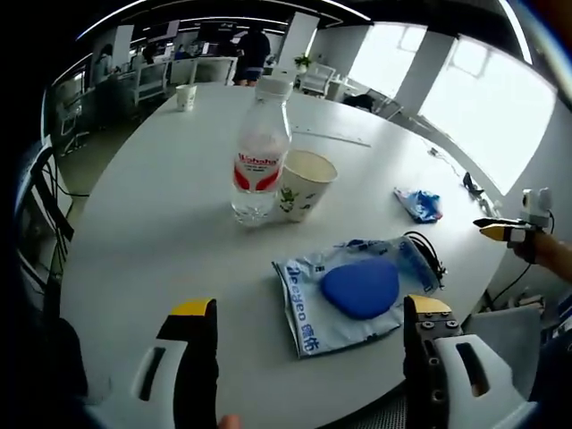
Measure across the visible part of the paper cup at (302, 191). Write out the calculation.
Actual size ≈ 9.7 cm
Edges: (293, 221), (315, 154)
Apparent size = √((315 - 293)² + (221 - 154)²) = 71 px
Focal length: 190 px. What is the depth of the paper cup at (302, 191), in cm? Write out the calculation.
Distance = focal length × actual size / apparent size = 190 × 9.7 / 71 = 26.0 cm
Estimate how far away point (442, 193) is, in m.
0.558
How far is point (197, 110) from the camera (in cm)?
44.9
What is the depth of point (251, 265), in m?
0.205
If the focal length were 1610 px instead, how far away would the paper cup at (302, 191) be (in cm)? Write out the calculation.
Distance = focal length × actual size / apparent size = 1610 × 9.7 / 71 = 220.0 cm
